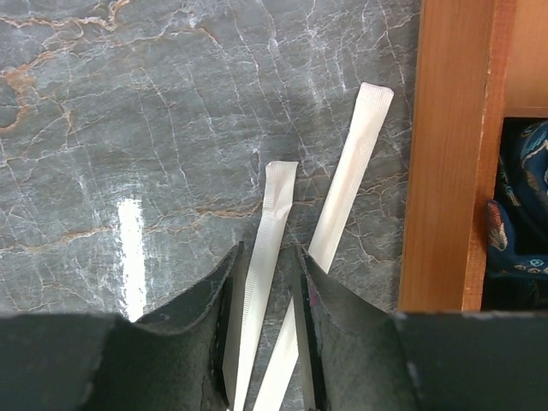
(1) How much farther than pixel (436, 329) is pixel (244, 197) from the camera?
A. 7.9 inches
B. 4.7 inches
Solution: B
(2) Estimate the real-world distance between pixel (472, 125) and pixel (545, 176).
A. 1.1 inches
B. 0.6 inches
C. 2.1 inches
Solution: A
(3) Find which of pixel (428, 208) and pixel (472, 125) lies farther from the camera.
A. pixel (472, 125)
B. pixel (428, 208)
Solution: B
